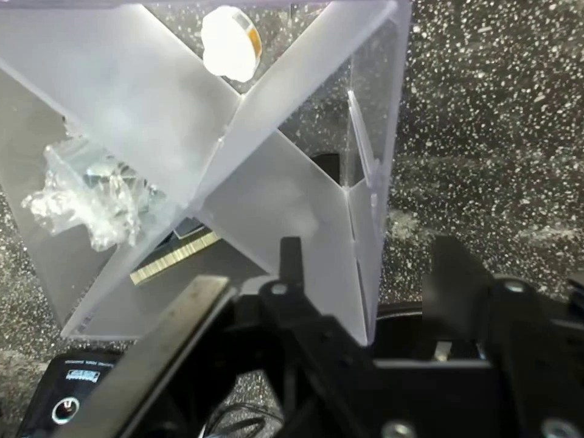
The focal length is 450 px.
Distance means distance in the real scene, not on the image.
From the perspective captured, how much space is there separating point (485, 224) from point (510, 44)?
0.138 metres

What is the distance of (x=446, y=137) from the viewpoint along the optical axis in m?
0.323

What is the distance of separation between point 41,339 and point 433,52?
1.483 ft

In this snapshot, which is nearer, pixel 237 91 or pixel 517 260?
pixel 237 91

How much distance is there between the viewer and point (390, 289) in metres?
0.399

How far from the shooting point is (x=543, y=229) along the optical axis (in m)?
0.358

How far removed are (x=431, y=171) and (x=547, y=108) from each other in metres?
0.087

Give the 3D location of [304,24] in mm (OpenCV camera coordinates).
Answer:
(8, -125, 287)

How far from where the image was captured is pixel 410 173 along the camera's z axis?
33.9cm

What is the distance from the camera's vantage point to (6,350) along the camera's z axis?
0.473 metres

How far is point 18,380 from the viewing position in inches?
19.70

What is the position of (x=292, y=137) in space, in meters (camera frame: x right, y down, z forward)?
(0.001, -0.060, 0.327)

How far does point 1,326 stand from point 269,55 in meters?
0.386

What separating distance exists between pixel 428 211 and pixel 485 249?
0.206 ft

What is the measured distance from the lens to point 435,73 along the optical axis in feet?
0.985

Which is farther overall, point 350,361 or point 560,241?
point 560,241

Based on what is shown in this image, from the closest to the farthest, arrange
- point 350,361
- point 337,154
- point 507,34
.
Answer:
point 350,361, point 507,34, point 337,154

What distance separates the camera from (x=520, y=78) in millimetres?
298

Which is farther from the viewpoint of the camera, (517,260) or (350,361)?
(517,260)

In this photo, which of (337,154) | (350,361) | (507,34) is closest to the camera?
(350,361)

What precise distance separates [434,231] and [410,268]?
41mm

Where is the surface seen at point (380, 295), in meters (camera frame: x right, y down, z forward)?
(0.080, 0.069, 0.403)

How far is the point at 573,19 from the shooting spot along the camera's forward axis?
0.911 feet
